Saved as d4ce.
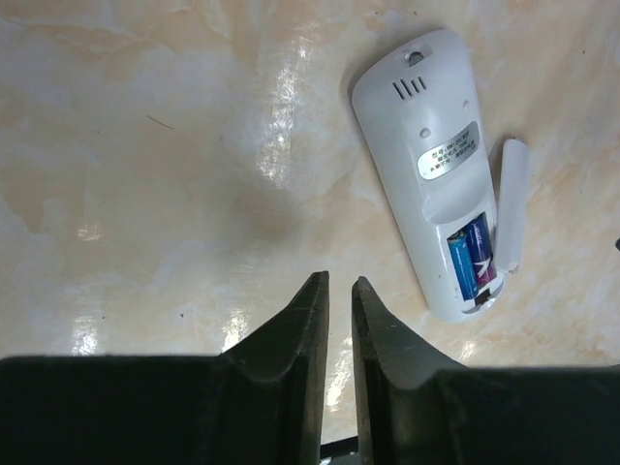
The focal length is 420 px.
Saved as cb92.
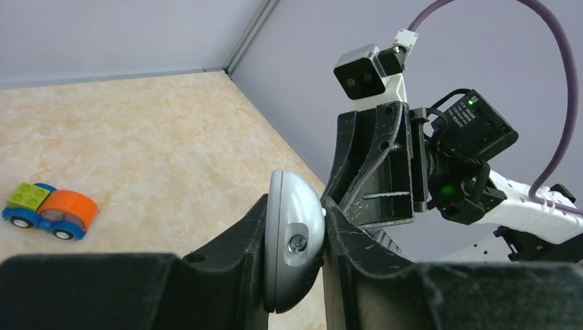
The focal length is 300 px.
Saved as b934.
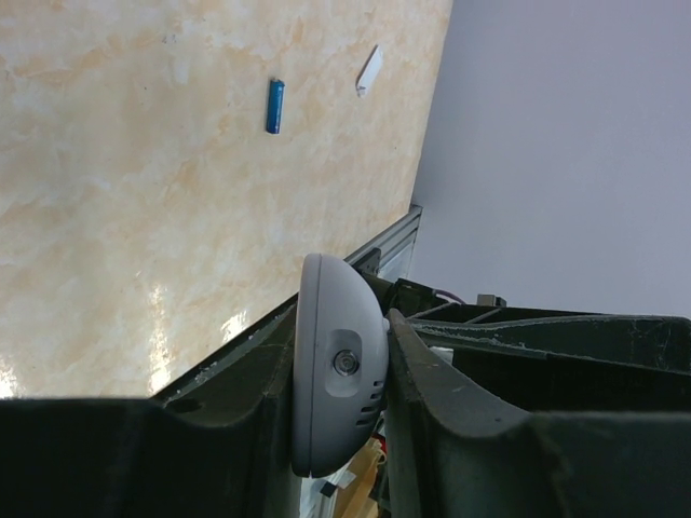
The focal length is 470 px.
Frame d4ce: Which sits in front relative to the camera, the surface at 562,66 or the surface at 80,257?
surface at 80,257
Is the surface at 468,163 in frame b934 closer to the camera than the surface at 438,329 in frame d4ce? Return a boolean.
False
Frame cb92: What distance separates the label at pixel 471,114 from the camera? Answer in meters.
0.290
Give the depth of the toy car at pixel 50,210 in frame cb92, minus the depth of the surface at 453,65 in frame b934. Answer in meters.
-0.416
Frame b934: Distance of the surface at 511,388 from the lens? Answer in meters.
0.216
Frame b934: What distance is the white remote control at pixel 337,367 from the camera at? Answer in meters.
0.098
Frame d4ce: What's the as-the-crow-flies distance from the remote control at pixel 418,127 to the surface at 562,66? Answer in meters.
0.099
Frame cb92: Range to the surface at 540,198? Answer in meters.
0.398
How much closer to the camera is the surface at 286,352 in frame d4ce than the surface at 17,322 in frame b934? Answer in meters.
0.165
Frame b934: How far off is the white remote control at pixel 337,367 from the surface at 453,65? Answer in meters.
0.812
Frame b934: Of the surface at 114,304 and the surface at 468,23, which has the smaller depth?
surface at 114,304
